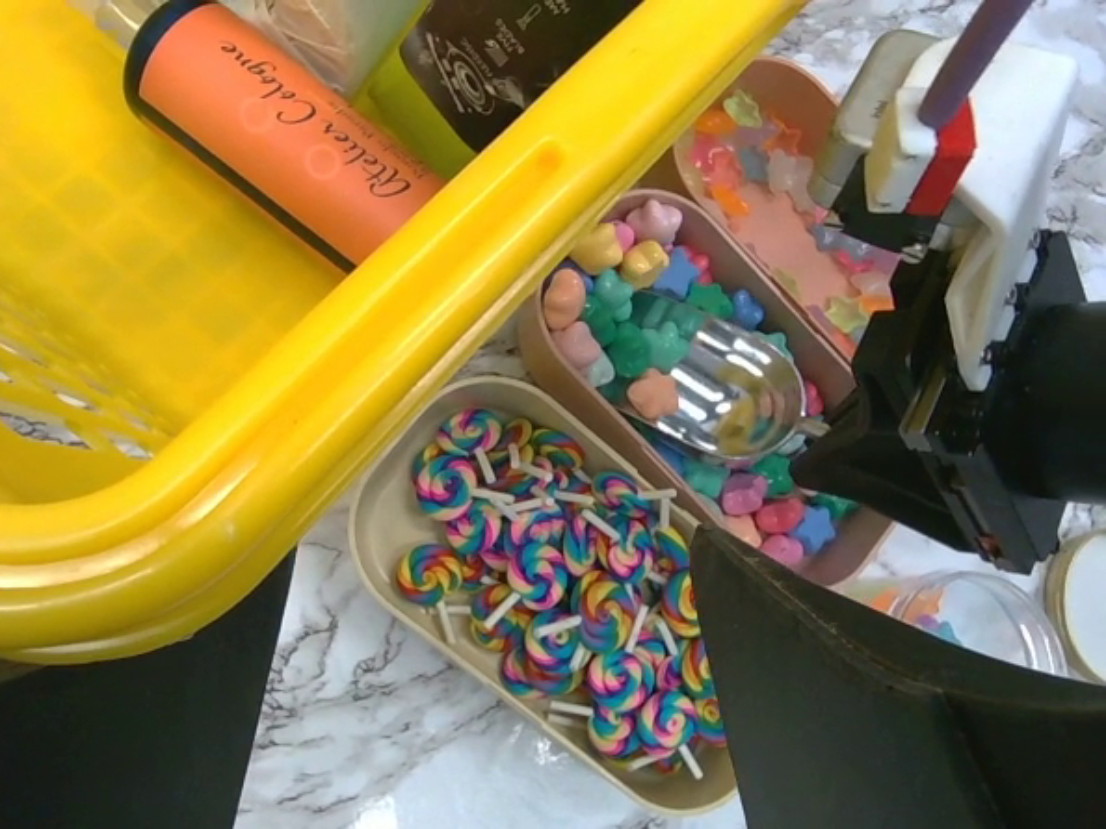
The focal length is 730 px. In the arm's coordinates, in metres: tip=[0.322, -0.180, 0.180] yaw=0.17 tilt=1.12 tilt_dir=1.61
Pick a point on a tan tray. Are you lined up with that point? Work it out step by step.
Tan tray: pixel (389, 525)
Going straight down, the gripper lands at: (407, 585)
Error right in the picture ~ -0.007 m
Error up in the picture ~ 0.026 m
Picture right, in the arm's axes = (cos(yaw), sin(yaw)) = (cos(0.17), sin(0.17)) = (0.986, 0.169)
Picture up, in the arm's axes = (-sin(yaw), cos(yaw)) = (-0.169, 0.986)
Move = error right * picture right + error up * picture up = -0.007 * (0.986, 0.169) + 0.026 * (-0.169, 0.986) = (-0.011, 0.024) m
Goal = tip + move = (0.322, -0.180) + (-0.011, 0.024) = (0.311, -0.156) m
Distance to move = sqrt((-0.011)**2 + 0.024**2) = 0.026 m
Lined up (within 0.02 m)? 0.026 >= 0.02, so no
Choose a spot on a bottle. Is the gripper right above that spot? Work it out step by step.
Bottle: pixel (207, 78)
Going straight down, the gripper lands at: (407, 585)
Error right in the picture ~ -0.082 m
Error up in the picture ~ 0.175 m
Picture right, in the arm's axes = (cos(yaw), sin(yaw)) = (cos(0.17), sin(0.17)) = (0.986, 0.169)
Picture up, in the arm's axes = (-sin(yaw), cos(yaw)) = (-0.169, 0.986)
Move = error right * picture right + error up * picture up = -0.082 * (0.986, 0.169) + 0.175 * (-0.169, 0.986) = (-0.110, 0.159) m
Goal = tip + move = (0.322, -0.180) + (-0.110, 0.159) = (0.212, -0.021) m
Distance to move = sqrt((-0.110)**2 + 0.159**2) = 0.193 m
Lined up (within 0.02 m)? 0.193 >= 0.02, so no
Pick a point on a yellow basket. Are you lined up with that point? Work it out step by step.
Yellow basket: pixel (112, 305)
Going straight down, the gripper lands at: (407, 585)
Error right in the picture ~ -0.119 m
Error up in the picture ~ 0.109 m
Picture right, in the arm's axes = (cos(yaw), sin(yaw)) = (cos(0.17), sin(0.17)) = (0.986, 0.169)
Picture up, in the arm's axes = (-sin(yaw), cos(yaw)) = (-0.169, 0.986)
Move = error right * picture right + error up * picture up = -0.119 * (0.986, 0.169) + 0.109 * (-0.169, 0.986) = (-0.136, 0.087) m
Goal = tip + move = (0.322, -0.180) + (-0.136, 0.087) = (0.186, -0.093) m
Distance to move = sqrt((-0.136)**2 + 0.087**2) = 0.161 m
Lined up (within 0.02 m)? 0.161 >= 0.02, so no
